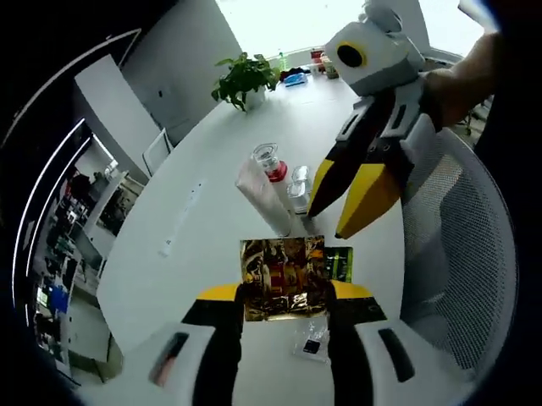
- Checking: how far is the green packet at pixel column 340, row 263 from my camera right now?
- Roughly 27.3 cm.
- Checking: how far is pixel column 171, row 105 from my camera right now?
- Roughly 244.1 cm.
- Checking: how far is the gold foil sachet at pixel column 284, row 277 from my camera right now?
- Roughly 11.3 cm.
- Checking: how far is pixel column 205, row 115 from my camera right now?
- Roughly 259.8 cm.
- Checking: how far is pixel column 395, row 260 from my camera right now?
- Roughly 23.6 cm.
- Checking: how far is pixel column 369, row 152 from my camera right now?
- Roughly 9.9 cm.
